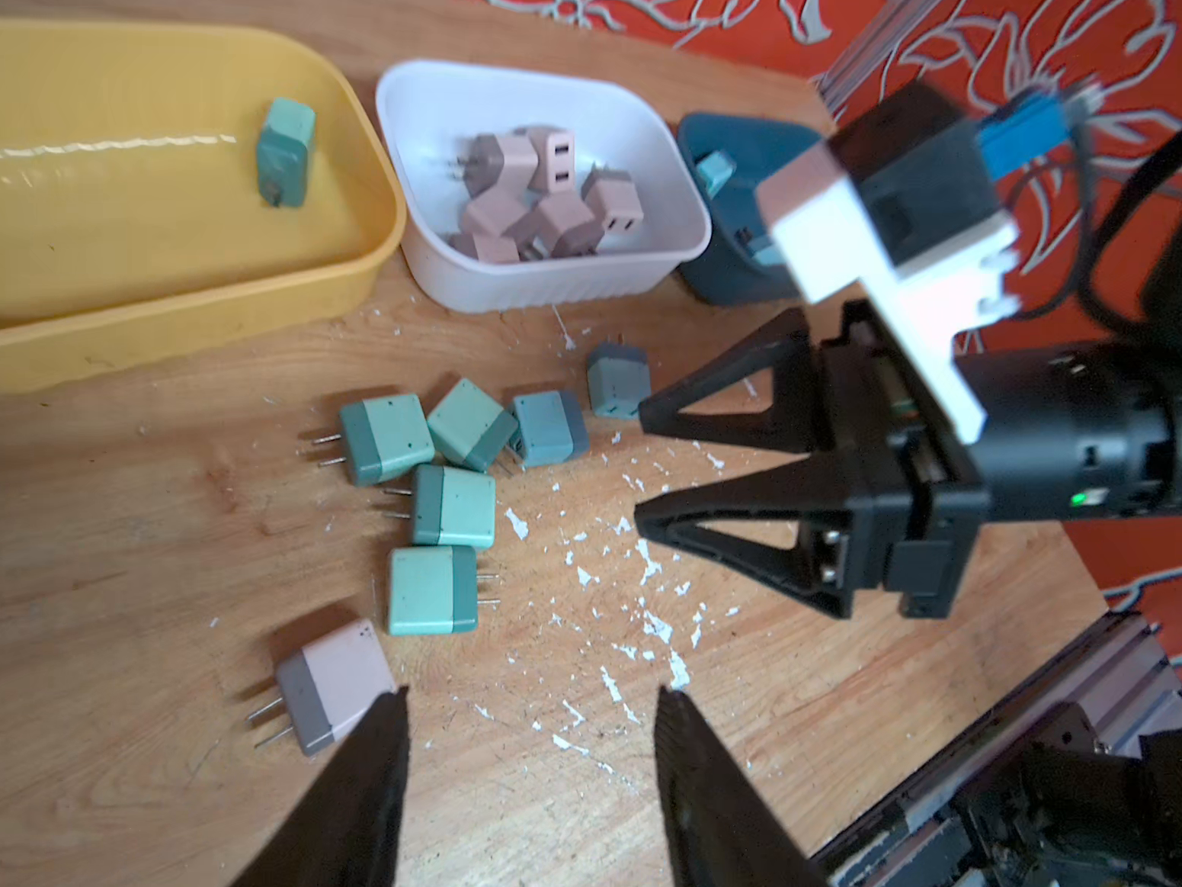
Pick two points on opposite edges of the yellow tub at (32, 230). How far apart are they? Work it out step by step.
Physical size ≈ 17.2 cm
Opposite edges: (87, 375), (98, 23)
Apparent size = √((98 − 87)² + (375 − 23)²) = 352 px
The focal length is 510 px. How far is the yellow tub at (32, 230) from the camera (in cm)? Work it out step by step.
Depth = focal length × physical size / apparent size = 510 × 17.2 / 352 = 24.9 cm
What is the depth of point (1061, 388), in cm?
16.5
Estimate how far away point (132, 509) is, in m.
0.249
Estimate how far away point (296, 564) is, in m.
0.268
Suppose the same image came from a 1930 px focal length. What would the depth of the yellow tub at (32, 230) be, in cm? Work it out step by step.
Depth = focal length × physical size / apparent size = 1930 × 17.2 / 352 = 94.3 cm
